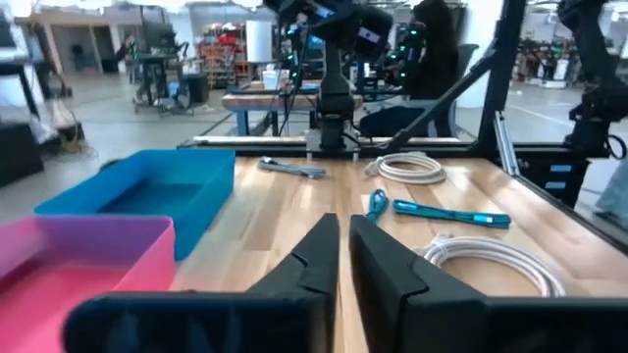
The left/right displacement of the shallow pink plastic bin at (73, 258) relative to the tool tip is 30.0 centimetres left.
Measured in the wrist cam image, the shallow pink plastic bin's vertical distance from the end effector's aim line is 16.1 centimetres down.
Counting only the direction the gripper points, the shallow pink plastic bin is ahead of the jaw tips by 22.1 centimetres.
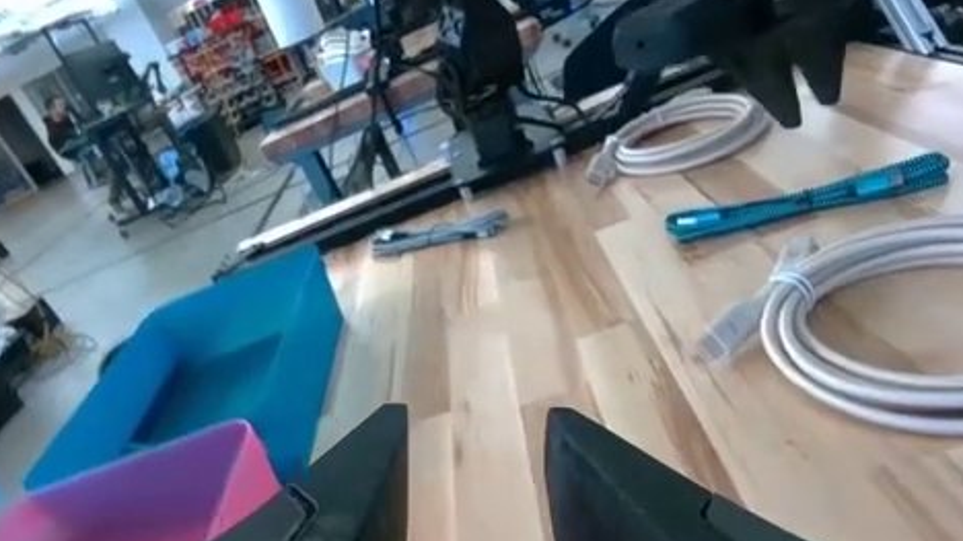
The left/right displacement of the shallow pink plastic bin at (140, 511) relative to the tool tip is 18.9 centimetres left.
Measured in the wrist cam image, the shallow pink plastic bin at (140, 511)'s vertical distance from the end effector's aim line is 19.4 centimetres down.
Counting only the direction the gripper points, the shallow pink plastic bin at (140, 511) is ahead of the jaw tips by 25.9 centimetres.
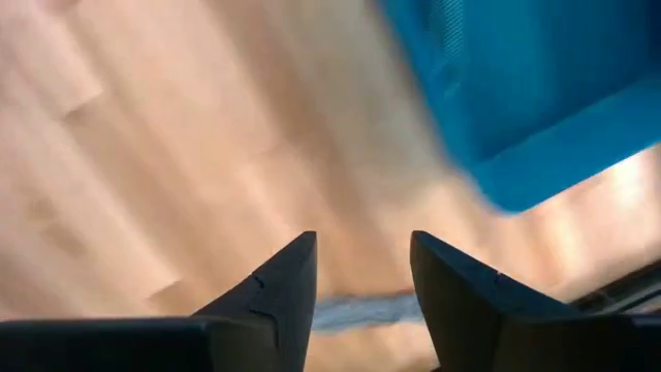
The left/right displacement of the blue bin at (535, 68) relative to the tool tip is 13.2 centimetres right.
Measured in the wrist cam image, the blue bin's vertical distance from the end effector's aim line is 5.1 centimetres up.
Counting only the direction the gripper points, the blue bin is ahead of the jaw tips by 16.0 centimetres.
